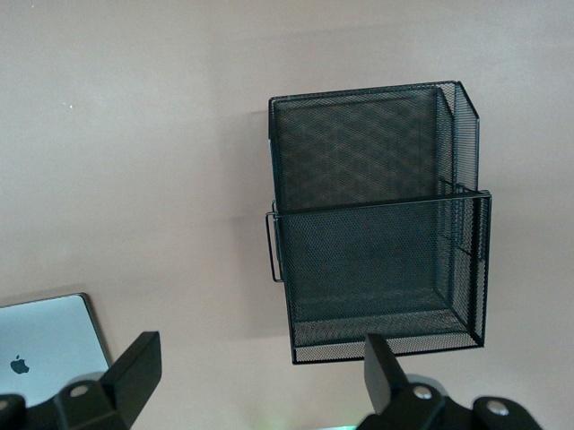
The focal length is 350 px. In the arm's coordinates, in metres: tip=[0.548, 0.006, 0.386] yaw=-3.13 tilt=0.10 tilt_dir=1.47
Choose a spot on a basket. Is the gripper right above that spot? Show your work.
Basket: at (352, 251)
Where the gripper would land: (279, 223)
Gap right in the image ~ 0.111 m
Gap up in the image ~ -0.081 m
Image right, in the arm's axes = (cos(yaw), sin(yaw)) = (cos(-3.13), sin(-3.13)) = (-1.000, -0.012)
Image up, in the arm's axes = (-sin(yaw), cos(yaw)) = (0.012, -1.000)
Move = gap right * image right + gap up * image up = 0.111 * (-1.000, -0.012) + (-0.081) * (0.012, -1.000) = (-0.112, 0.080) m
New position = tip + move = (0.548, 0.006) + (-0.112, 0.080) = (0.436, 0.086) m
Length of the move = sqrt((-0.112)**2 + 0.080**2) = 0.138 m
Lined up (within 0.02 m)? 0.138 >= 0.02, so no
